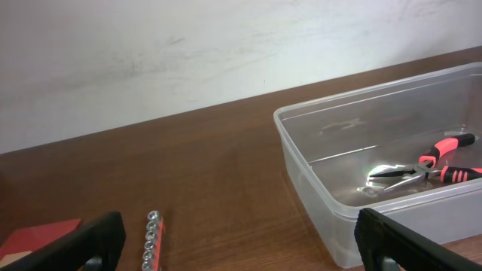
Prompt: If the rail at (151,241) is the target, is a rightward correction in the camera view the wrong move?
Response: yes

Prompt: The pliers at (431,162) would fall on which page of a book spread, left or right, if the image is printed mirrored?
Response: left

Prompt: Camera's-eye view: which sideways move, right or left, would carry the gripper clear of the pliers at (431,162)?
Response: left

